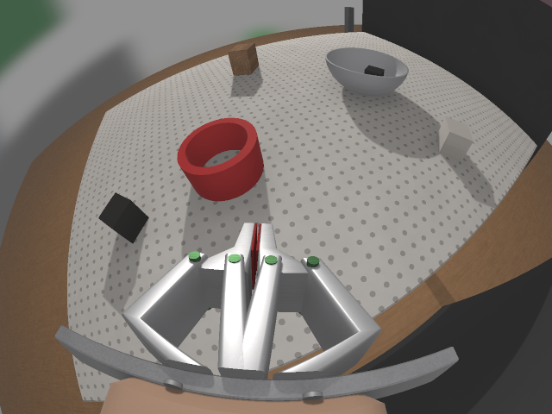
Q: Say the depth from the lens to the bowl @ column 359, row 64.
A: 371mm.
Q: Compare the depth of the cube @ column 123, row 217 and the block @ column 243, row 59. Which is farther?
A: The block.
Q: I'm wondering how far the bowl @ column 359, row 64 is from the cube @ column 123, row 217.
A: 496mm.
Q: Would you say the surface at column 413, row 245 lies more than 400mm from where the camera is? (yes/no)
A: No.
